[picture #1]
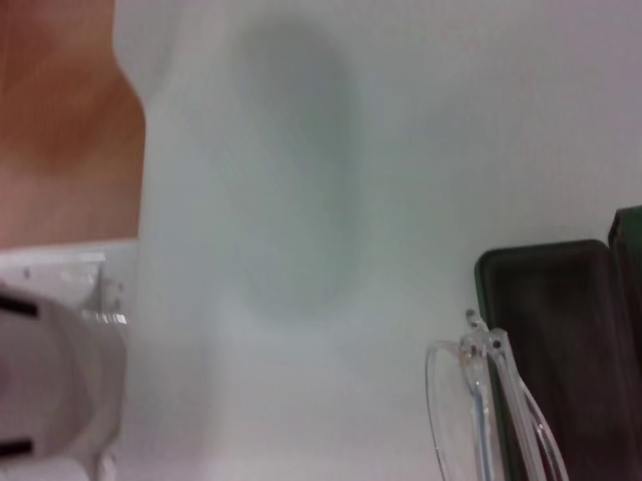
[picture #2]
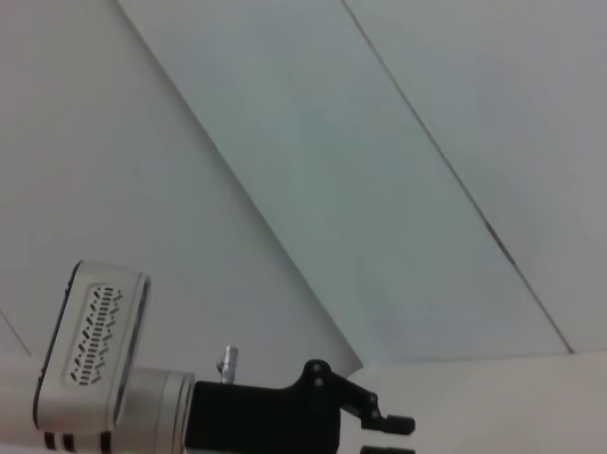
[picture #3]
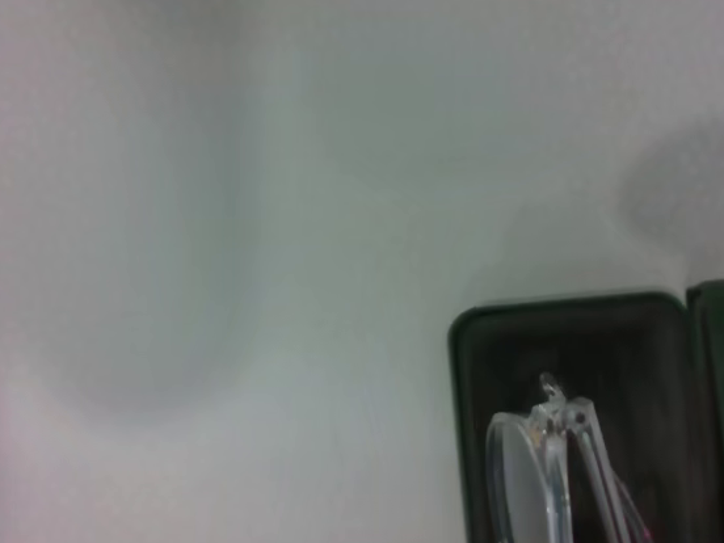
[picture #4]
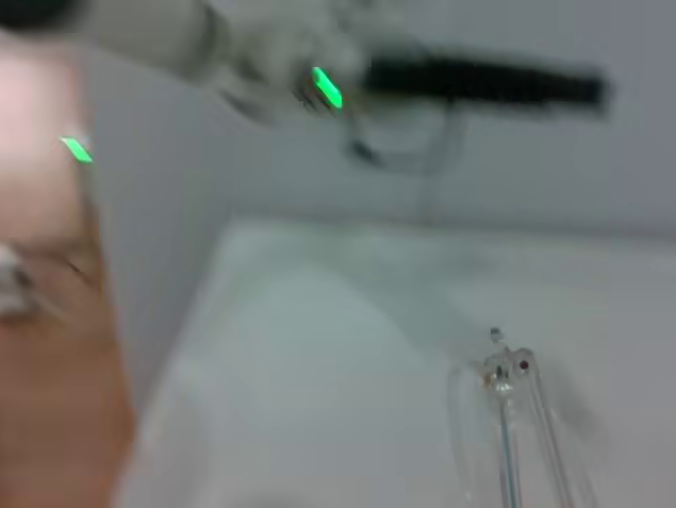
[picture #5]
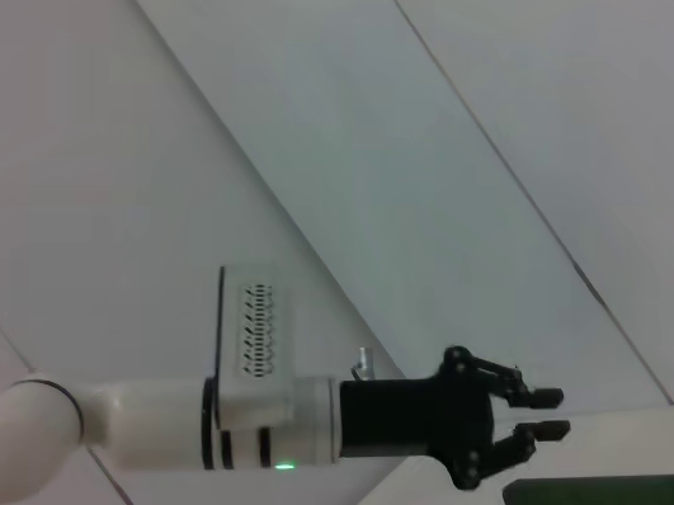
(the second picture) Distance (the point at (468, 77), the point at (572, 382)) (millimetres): 293
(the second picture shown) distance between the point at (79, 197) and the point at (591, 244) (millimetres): 632
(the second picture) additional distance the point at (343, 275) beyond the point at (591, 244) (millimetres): 344
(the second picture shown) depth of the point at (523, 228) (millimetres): 638
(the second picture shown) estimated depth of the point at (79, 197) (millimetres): 913
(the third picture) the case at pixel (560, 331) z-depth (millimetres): 229
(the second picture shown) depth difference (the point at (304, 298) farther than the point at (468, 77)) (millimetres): 450
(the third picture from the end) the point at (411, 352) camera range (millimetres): 245
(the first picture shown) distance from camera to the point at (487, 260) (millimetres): 312
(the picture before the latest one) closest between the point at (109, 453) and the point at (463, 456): point at (463, 456)
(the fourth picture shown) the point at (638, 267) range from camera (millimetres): 694
